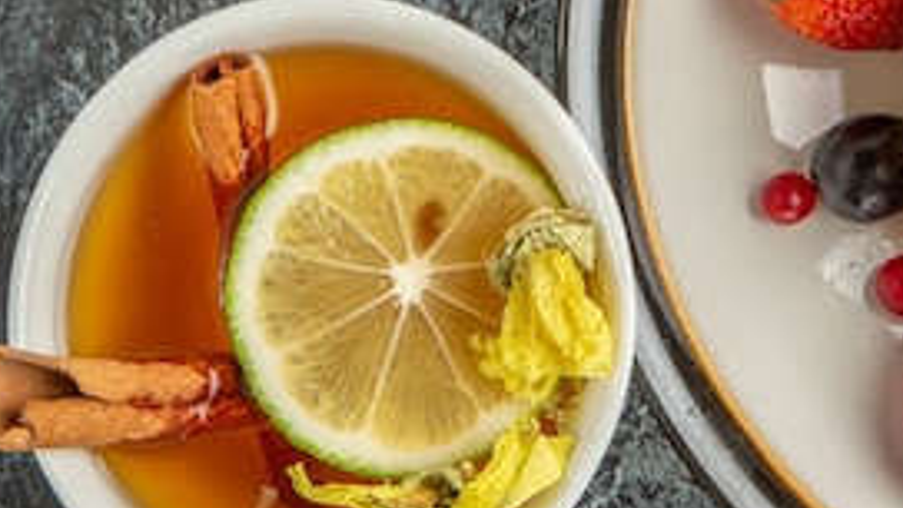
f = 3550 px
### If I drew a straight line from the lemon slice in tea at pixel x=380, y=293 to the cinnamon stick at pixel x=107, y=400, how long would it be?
4.7 cm

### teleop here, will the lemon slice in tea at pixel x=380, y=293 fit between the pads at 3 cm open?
no

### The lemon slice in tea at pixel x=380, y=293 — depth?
58.1 cm

